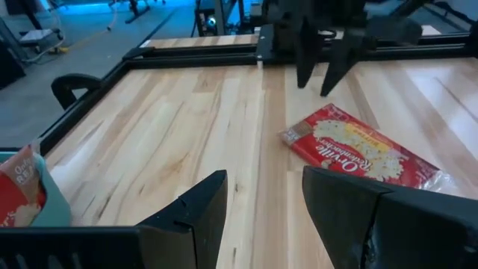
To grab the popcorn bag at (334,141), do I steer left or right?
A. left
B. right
B
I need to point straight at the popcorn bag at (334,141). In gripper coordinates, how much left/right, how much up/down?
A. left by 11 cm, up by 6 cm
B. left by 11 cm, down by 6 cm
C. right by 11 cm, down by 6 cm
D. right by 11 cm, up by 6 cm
C
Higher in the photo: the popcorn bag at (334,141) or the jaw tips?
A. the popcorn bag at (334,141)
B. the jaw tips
A
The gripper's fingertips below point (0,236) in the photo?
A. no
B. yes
A
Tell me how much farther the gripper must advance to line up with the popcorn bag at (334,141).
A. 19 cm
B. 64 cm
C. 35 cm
A
